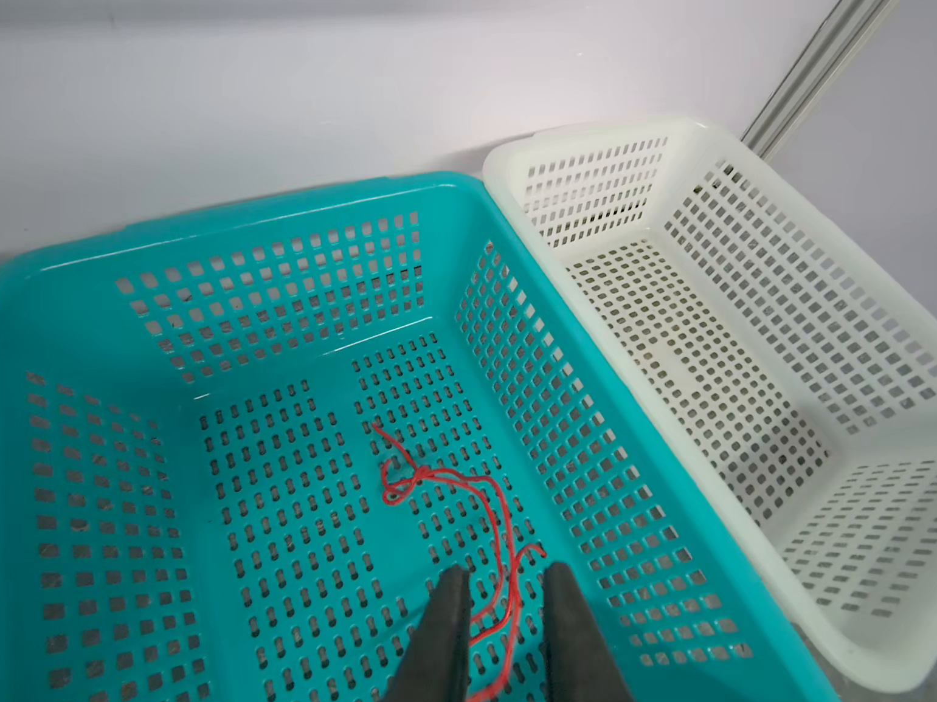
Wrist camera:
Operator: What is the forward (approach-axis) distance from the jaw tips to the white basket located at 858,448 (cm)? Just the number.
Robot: 20.7
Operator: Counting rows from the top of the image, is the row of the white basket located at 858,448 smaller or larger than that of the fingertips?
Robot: Smaller.
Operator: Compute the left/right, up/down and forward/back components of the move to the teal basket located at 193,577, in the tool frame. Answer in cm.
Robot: 16.3 left, then 11.1 down, then 8.9 forward
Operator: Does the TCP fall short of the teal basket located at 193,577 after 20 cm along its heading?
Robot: Nope.
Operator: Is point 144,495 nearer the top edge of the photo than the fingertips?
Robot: Yep.
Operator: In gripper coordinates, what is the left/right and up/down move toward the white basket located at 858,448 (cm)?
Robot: 30.1 right, then 12.7 down
